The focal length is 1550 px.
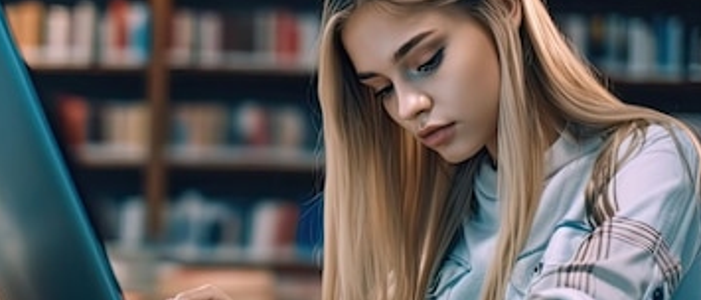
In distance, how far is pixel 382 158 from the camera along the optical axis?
4.81ft

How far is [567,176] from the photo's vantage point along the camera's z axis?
130 centimetres

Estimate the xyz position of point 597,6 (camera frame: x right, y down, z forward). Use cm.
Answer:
(80, -46, 506)

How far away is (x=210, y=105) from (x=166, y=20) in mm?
311

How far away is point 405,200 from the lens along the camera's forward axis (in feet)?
4.81

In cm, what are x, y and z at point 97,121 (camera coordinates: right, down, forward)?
(-78, -9, 473)

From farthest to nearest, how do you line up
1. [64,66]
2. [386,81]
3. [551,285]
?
[64,66]
[386,81]
[551,285]

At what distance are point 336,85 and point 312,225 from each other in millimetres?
3333

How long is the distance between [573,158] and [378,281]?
0.78ft

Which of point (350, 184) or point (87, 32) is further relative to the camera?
point (87, 32)

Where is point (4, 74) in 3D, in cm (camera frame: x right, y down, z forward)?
(-18, -4, 82)

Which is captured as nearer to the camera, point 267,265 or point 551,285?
point 551,285

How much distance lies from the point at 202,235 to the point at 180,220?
3.5 inches

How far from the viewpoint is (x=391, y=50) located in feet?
4.29

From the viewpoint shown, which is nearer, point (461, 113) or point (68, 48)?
point (461, 113)

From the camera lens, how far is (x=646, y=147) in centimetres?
125

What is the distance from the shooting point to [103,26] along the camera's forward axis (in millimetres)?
4721

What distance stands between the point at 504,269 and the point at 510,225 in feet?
0.12

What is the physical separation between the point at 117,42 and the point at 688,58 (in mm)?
1795

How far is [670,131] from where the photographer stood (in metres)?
1.28

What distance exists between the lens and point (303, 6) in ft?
16.2

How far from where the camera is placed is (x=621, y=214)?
1193 mm

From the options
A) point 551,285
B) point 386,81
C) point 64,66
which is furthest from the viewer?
point 64,66
